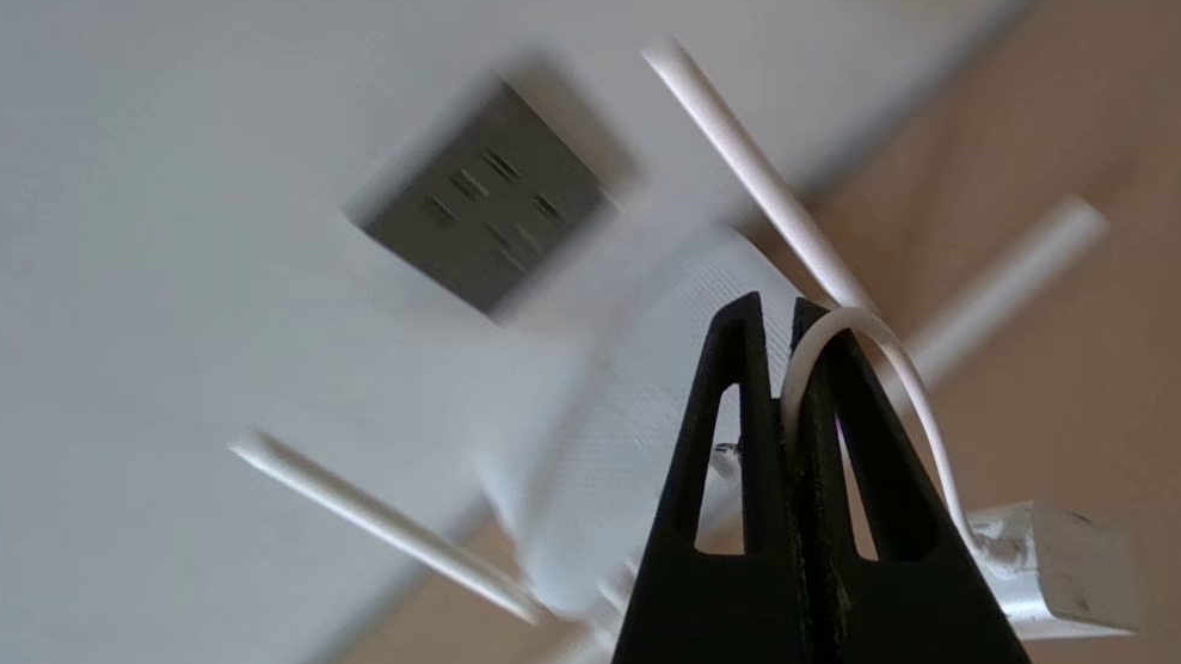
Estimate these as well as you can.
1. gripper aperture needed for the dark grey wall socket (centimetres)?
~8.6 cm
